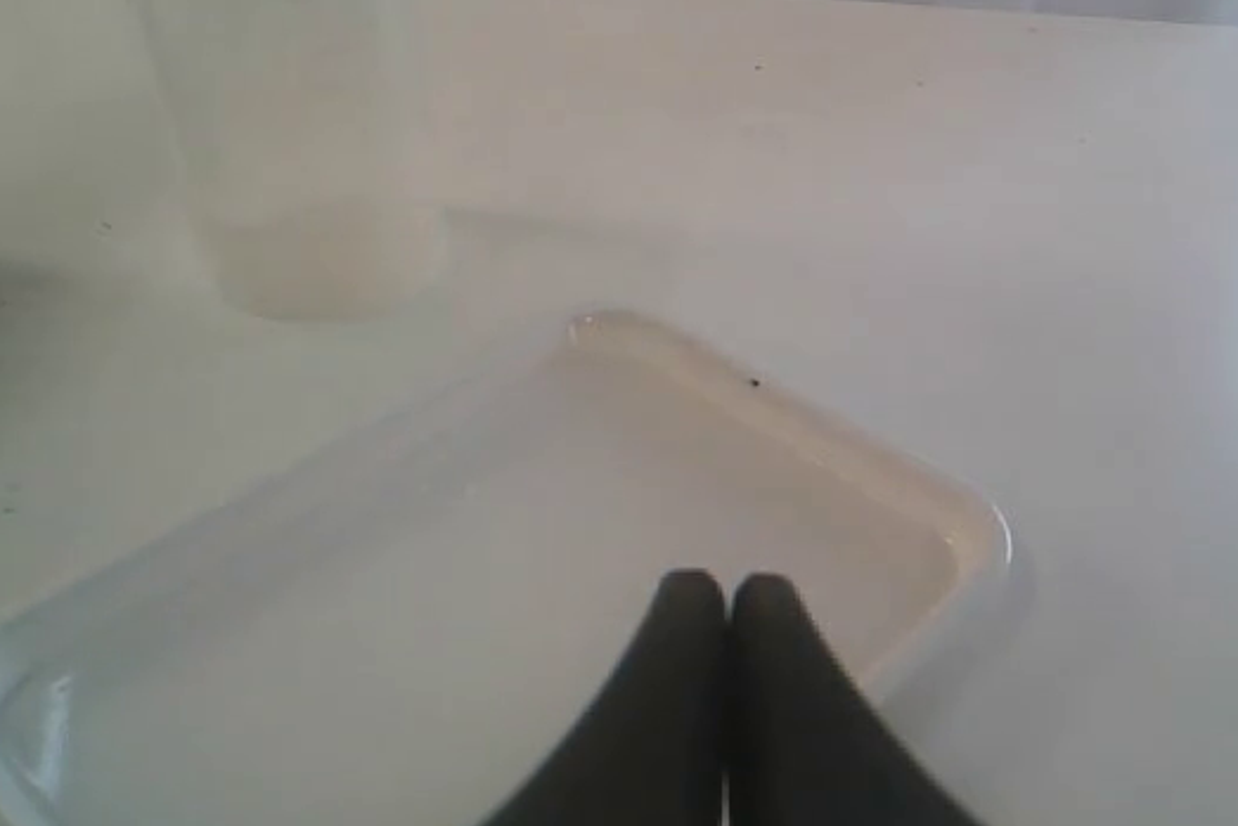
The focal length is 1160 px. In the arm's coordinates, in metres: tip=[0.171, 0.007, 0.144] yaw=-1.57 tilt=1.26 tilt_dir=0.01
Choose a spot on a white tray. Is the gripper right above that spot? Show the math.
White tray: pixel (389, 621)
Where the gripper would land: below the image
Gap right in the image: about -0.082 m
Gap up in the image: about 0.120 m
Image right, in the arm's axes = (cos(yaw), sin(yaw)) = (cos(-1.57), sin(-1.57)) = (0.001, -1.000)
Image up, in the arm's axes = (-sin(yaw), cos(yaw)) = (1.000, 0.001)
Move = gap right * image right + gap up * image up = -0.082 * (0.001, -1.000) + 0.120 * (1.000, 0.001) = (0.120, 0.082) m
New position = tip + move = (0.171, 0.007) + (0.120, 0.082) = (0.291, 0.089) m
Length of the move = sqrt(0.120^2 + 0.082^2) = 0.145 m
Lined up (within 0.02 m)? 0.145 >= 0.02, so no
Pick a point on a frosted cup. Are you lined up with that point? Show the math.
Frosted cup: pixel (280, 100)
Where the gripper would land: below the image
Gap right in the image: about -0.122 m
Gap up in the image: about 0.234 m
Image right, in the arm's axes = (cos(yaw), sin(yaw)) = (cos(-1.57), sin(-1.57)) = (0.001, -1.000)
Image up, in the arm's axes = (-sin(yaw), cos(yaw)) = (1.000, 0.001)
Move = gap right * image right + gap up * image up = -0.122 * (0.001, -1.000) + 0.234 * (1.000, 0.001) = (0.234, 0.122) m
New position = tip + move = (0.171, 0.007) + (0.234, 0.122) = (0.405, 0.129) m
Length of the move = sqrt(0.234^2 + 0.122^2) = 0.264 m
Lined up (within 0.02 m)? 0.264 >= 0.02, so no
